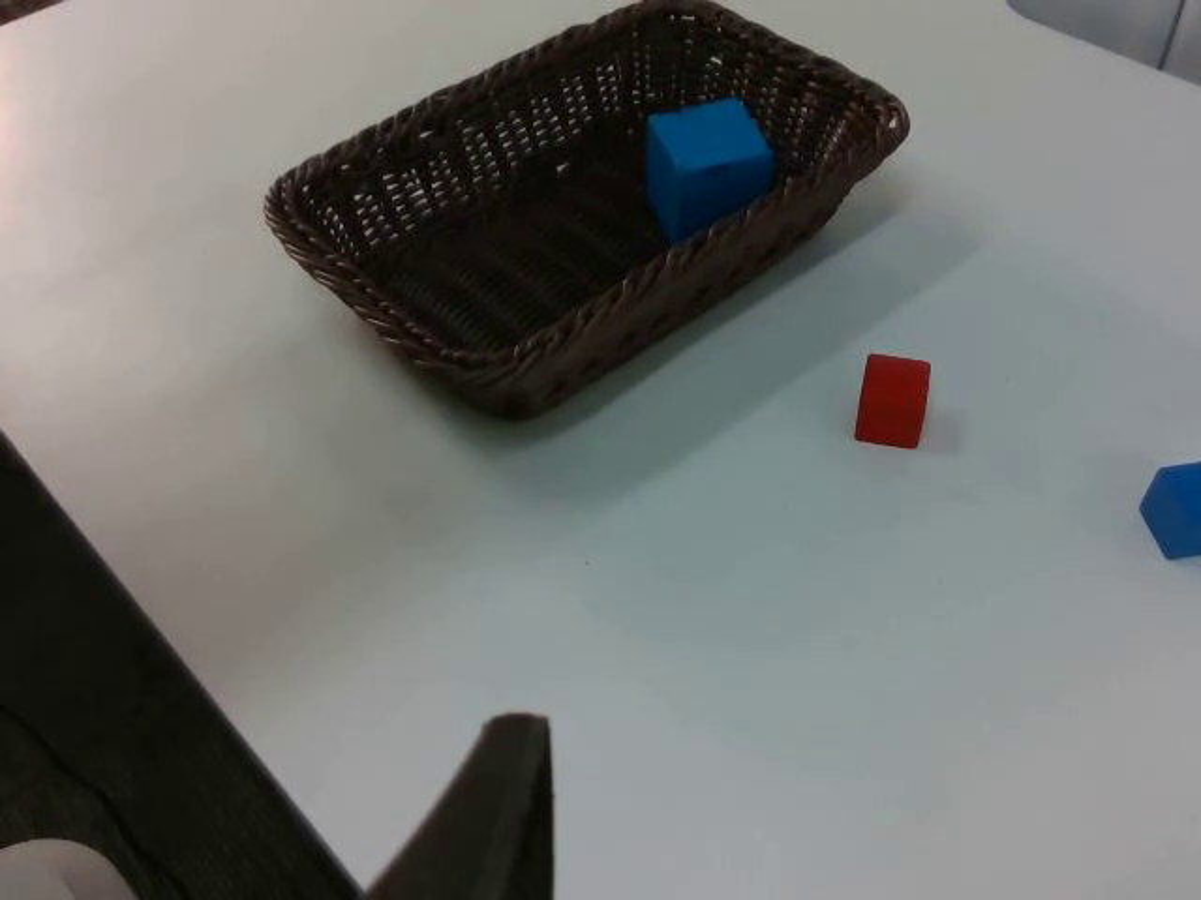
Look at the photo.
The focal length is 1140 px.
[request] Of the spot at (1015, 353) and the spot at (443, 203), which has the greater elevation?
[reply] spot at (443, 203)
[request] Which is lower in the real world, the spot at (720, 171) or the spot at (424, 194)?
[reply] spot at (424, 194)
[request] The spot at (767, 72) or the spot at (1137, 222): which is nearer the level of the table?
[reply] spot at (1137, 222)
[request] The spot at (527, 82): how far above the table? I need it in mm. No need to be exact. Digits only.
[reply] 62
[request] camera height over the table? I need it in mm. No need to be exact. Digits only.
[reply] 386
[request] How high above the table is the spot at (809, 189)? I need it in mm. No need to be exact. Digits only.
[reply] 65
